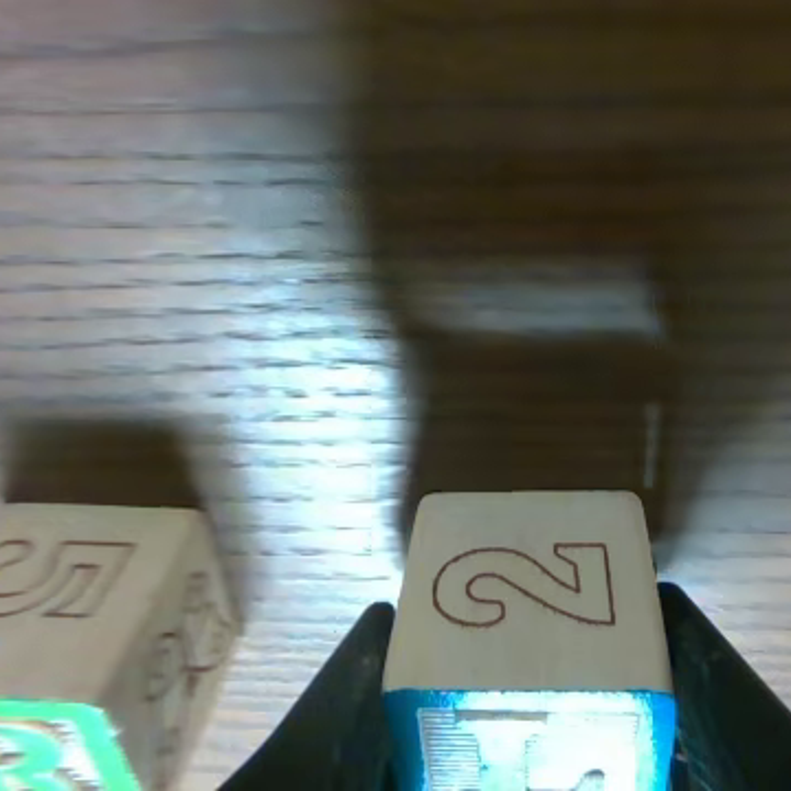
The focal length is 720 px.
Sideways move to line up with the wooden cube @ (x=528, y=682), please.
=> right: 0.3 cm
